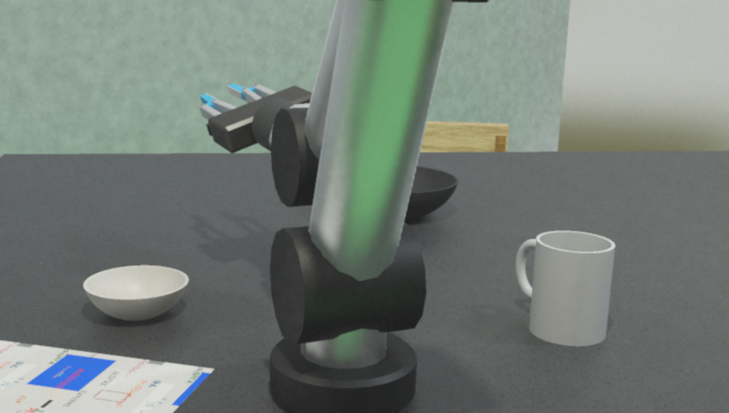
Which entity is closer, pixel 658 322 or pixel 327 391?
pixel 327 391

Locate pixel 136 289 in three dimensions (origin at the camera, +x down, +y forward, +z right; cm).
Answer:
(8.5, 89.2, -23.3)

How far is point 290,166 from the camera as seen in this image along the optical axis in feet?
2.559

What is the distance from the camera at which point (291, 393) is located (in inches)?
26.05

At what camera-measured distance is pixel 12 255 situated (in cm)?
102.3

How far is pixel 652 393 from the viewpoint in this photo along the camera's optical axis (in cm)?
72.1

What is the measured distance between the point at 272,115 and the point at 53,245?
0.371 meters

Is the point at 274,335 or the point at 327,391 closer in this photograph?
the point at 327,391

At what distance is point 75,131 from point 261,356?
308.9cm

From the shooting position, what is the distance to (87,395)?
0.689 meters

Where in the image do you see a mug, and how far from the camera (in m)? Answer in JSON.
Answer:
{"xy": [568, 286], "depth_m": 0.799}

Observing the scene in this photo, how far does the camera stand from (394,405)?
0.666 metres

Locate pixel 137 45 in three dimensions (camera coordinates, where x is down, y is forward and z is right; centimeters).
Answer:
(-68.8, 373.2, -97.0)

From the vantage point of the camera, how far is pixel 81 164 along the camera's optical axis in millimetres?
1525

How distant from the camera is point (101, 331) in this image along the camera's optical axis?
813mm

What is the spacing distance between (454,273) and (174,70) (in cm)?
310.0

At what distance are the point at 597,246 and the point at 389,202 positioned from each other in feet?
1.040

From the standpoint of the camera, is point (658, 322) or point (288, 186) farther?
point (658, 322)
